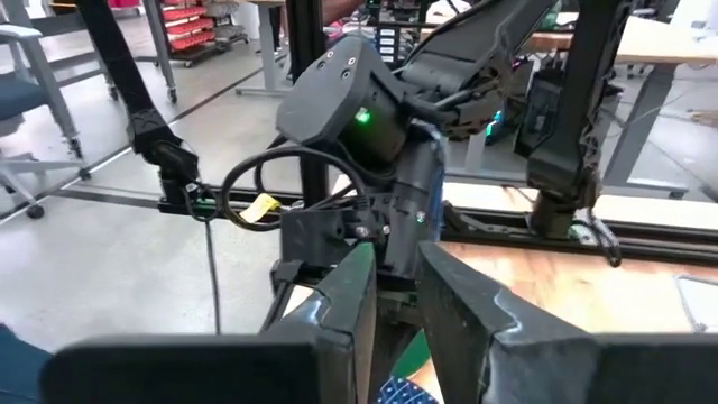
Operator: In this picture, how far from the camera is pixel x=219, y=274 in metres?
Robot: 1.54 m.
Operator: In this picture, how far from the camera is pixel x=37, y=58 in metres?
Robot: 1.95 m.
Operator: In this picture, how far from the camera is pixel x=689, y=258 in metres?
Robot: 0.52 m.
Operator: In this picture, how far from the camera is pixel x=587, y=253 in metres?
Robot: 0.54 m.
